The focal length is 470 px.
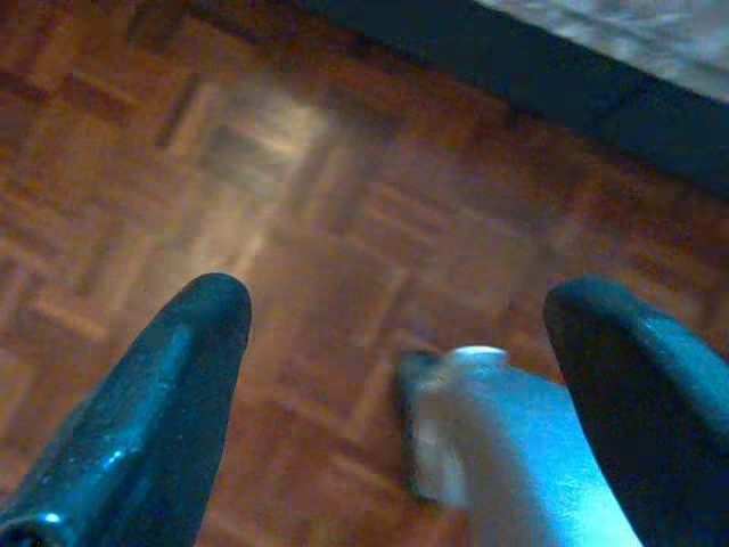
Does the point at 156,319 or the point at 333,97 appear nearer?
the point at 156,319

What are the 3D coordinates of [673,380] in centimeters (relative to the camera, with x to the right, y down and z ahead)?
(4.3, 1.5, 6.4)

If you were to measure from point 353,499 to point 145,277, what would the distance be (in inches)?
17.73

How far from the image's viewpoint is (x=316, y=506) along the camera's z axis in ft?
2.198

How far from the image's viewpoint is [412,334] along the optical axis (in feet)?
2.178

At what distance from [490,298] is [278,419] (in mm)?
356

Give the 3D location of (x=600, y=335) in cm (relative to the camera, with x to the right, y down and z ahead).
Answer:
(4.2, 1.1, 8.1)

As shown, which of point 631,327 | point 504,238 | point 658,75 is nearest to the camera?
point 631,327

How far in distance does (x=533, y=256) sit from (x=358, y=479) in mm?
409

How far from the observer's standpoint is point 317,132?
0.674 meters

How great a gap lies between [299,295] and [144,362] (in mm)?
614

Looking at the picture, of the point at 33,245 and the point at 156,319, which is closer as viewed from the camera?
the point at 156,319

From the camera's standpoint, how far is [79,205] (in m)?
0.697

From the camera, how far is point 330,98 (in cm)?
67.2

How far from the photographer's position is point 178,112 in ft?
2.265

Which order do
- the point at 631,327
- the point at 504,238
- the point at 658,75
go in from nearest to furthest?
the point at 631,327
the point at 658,75
the point at 504,238

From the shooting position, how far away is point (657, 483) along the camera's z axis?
68 mm

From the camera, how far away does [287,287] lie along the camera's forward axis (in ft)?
2.215

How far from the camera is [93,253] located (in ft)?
2.271

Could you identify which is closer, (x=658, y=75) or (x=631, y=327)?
(x=631, y=327)

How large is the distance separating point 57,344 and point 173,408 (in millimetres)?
778

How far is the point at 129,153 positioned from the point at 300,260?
1.020 ft

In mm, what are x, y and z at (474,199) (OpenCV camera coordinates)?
(156, -106, 662)
